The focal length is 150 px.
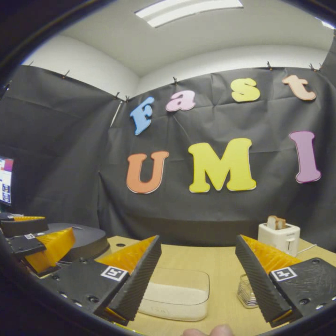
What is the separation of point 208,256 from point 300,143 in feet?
2.554

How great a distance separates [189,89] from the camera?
1.074 meters

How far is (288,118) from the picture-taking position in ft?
2.000

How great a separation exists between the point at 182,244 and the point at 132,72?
2979 mm

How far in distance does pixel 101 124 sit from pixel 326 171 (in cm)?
169.1

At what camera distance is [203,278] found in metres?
0.371

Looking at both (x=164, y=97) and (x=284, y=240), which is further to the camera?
(x=164, y=97)

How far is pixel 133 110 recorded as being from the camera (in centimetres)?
133.8

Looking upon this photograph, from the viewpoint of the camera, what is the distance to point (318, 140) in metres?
0.484

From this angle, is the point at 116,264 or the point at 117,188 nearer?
the point at 116,264

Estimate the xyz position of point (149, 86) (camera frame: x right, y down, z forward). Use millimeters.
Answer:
(-367, -1482, 2125)

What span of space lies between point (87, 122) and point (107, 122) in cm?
22.3

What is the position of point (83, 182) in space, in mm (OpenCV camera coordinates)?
(-681, 115, 1084)

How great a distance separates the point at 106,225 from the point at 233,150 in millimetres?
1074

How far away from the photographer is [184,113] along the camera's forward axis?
3.266ft

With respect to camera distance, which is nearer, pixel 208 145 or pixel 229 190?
pixel 229 190

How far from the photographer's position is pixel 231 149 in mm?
749

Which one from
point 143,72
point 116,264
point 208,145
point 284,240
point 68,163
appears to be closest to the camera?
point 116,264

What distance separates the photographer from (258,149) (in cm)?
67.5

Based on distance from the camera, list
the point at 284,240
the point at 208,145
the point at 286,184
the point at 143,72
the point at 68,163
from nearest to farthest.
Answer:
the point at 284,240 < the point at 286,184 < the point at 208,145 < the point at 68,163 < the point at 143,72

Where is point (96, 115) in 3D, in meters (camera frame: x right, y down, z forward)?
(-0.694, -0.562, 1.253)

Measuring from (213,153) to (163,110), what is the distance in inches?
23.77

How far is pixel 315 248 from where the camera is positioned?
33.3 cm
